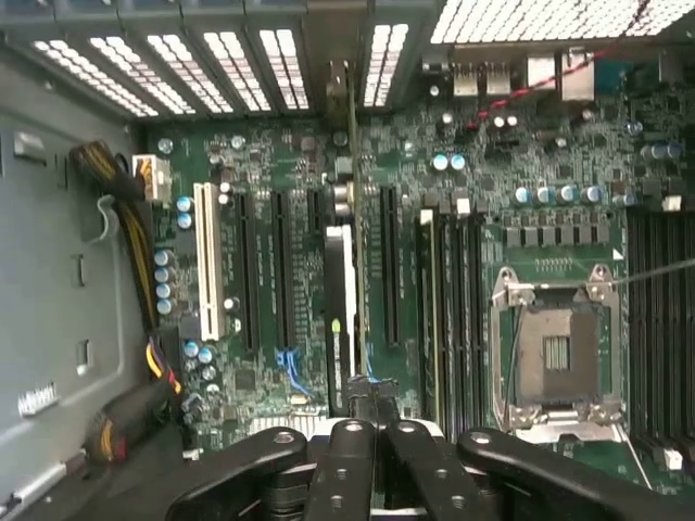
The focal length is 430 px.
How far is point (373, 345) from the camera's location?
0.811 ft

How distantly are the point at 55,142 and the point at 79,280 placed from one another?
0.059 metres

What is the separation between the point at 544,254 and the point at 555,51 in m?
0.108

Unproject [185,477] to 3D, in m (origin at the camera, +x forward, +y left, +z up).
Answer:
(0.086, 0.033, -0.043)

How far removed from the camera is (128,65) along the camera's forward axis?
169mm

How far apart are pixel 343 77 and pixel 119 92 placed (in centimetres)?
10.5

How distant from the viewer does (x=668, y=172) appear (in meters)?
0.247

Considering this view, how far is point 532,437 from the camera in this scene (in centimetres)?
23.9

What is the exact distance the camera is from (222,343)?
246 mm

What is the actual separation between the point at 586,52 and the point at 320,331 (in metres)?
0.205

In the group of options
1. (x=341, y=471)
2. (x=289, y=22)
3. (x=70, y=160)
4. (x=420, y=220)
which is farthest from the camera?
(x=420, y=220)

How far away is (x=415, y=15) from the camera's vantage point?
0.469 feet

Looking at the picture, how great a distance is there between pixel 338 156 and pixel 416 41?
9.1cm

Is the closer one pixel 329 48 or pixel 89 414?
pixel 329 48

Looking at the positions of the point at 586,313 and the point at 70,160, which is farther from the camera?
the point at 586,313

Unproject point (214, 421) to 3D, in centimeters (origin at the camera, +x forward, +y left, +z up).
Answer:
(24.8, 7.7, -9.1)

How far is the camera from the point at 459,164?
23.8cm

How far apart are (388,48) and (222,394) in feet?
0.657

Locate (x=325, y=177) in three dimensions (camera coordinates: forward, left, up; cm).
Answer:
(24.5, 1.2, 5.1)

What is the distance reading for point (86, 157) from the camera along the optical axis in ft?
0.579

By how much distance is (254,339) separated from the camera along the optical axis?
0.244 meters

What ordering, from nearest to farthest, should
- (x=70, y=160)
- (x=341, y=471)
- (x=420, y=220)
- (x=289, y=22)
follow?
(x=341, y=471) → (x=289, y=22) → (x=70, y=160) → (x=420, y=220)

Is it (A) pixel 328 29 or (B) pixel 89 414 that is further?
(B) pixel 89 414
